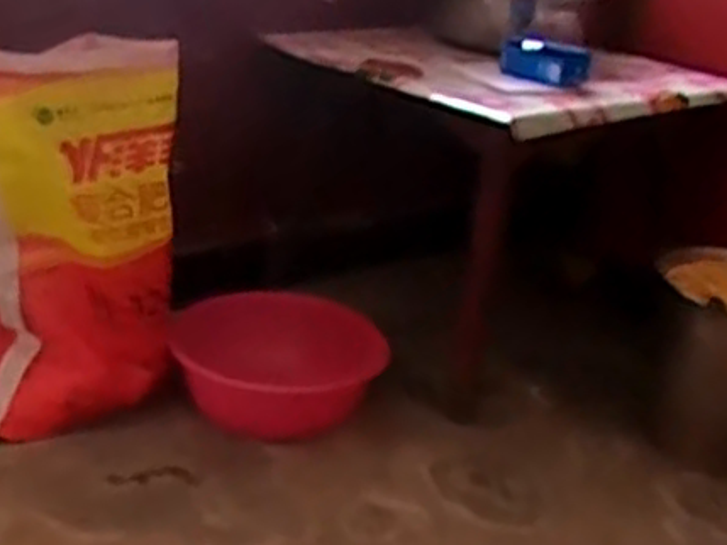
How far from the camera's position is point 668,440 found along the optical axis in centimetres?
180.6

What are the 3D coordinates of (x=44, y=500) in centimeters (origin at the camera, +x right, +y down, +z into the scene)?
(-44.3, 31.7, 141.7)

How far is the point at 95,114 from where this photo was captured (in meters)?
1.44

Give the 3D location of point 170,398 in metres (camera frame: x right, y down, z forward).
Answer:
(-0.303, 0.198, 1.605)

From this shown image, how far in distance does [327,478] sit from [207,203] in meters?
0.84

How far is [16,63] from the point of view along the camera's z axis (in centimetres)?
138.3

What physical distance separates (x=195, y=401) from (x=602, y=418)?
0.72m

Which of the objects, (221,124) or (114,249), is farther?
(221,124)

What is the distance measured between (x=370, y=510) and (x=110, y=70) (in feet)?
2.42

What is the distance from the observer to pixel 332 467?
158.5cm

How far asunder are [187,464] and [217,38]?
0.89m

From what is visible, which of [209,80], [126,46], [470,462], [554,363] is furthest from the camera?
[209,80]

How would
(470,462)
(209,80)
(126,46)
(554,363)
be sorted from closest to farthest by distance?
(126,46)
(470,462)
(554,363)
(209,80)

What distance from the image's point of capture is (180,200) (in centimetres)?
222.6

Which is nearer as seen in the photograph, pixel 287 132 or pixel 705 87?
pixel 705 87

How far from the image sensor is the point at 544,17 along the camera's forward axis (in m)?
1.92

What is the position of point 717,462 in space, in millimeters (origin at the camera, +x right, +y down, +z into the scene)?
(616, 332, 1822)

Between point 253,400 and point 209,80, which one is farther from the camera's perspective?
point 209,80

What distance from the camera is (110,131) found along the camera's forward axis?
1.46 meters

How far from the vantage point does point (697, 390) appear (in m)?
1.76

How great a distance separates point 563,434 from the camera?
168.8 cm

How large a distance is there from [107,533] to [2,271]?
0.45m

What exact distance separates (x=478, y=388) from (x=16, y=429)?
2.621ft
